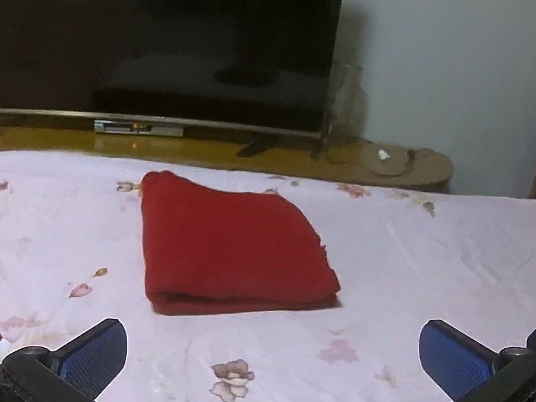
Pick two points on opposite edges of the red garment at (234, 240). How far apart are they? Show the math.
Actual span ≈ 24.3 cm
Edges: (142, 245), (319, 236)
Apparent span = √((319 − 142)² + (245 − 236)²) = 177 px
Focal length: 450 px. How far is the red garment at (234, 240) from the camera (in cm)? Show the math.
Distance from the camera = focal length × actual span ÷ apparent span = 450 × 24.3 ÷ 177 = 61.8 cm
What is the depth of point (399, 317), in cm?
53.7
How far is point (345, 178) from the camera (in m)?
1.177
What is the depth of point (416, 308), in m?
0.556
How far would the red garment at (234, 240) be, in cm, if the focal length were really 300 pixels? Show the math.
Distance from the camera = focal length × actual span ÷ apparent span = 300 × 24.3 ÷ 177 = 41.2 cm
